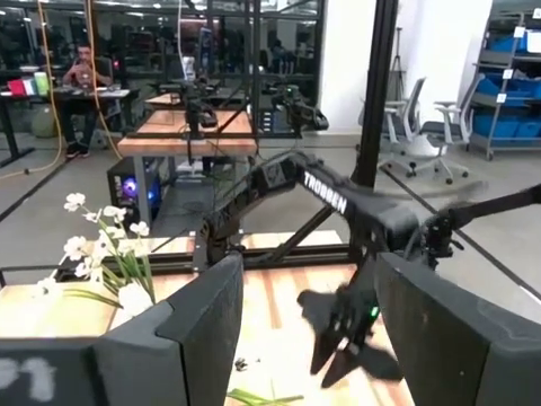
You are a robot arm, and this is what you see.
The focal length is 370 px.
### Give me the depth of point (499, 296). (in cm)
222.8 centimeters

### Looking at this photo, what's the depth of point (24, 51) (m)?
4.349 meters

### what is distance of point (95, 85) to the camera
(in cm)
393.4 centimeters

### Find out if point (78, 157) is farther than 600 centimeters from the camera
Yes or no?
no

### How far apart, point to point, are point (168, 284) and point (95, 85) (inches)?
147.8 inches

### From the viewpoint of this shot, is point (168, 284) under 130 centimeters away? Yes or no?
yes

